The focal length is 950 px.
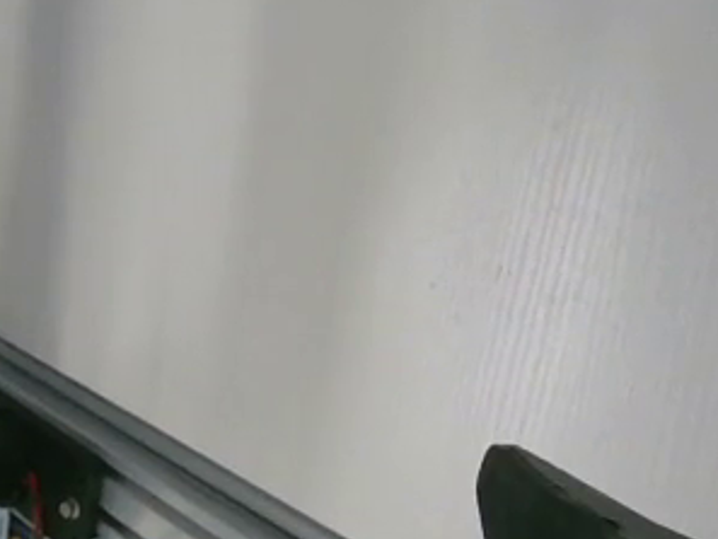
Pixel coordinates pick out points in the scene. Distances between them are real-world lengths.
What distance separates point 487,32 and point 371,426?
6.74 inches

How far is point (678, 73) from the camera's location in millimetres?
330

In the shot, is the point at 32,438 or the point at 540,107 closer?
the point at 540,107

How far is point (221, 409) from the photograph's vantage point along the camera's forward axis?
48.9 cm

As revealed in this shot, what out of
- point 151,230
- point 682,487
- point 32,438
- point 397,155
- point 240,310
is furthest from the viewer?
point 32,438

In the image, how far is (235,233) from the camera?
0.474 metres

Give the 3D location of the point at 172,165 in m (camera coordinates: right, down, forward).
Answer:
(-0.100, -0.056, 0.503)

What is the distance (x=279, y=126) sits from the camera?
1.477 feet

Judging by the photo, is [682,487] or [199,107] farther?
[199,107]

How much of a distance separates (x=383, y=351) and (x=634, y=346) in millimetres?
112

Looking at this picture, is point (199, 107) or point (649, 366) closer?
point (649, 366)

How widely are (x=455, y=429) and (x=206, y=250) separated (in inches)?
6.68

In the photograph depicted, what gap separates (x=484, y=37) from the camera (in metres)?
0.376

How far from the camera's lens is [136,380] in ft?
1.758

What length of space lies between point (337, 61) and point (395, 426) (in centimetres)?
16.2

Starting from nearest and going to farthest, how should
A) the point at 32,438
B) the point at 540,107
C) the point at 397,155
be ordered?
the point at 540,107
the point at 397,155
the point at 32,438

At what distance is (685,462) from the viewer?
1.092 feet

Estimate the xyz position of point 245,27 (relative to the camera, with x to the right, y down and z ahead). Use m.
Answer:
(-0.056, -0.117, 0.463)

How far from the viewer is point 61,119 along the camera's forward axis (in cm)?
57.4

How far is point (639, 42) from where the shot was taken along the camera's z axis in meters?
0.338

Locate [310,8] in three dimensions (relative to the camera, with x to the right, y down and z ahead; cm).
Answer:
(-2.3, -11.7, 43.5)

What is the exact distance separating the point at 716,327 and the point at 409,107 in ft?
0.487

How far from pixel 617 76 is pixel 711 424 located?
121 mm
